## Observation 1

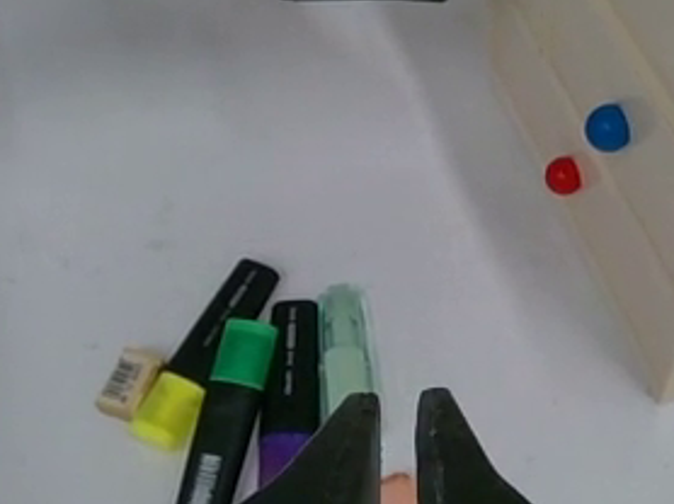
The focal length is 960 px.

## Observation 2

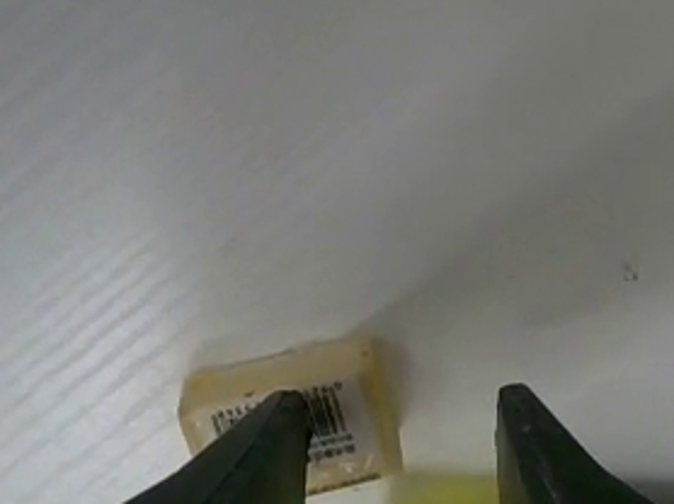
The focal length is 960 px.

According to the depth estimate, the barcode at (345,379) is 161 mm from the camera.
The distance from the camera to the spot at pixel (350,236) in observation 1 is 509 mm.
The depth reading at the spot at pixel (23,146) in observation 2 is 148 mm.
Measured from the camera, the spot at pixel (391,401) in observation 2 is 166 mm away.
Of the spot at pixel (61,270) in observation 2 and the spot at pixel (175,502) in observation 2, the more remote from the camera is the spot at pixel (61,270) in observation 2.
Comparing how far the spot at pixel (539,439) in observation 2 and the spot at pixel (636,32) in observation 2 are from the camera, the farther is the spot at pixel (636,32) in observation 2.
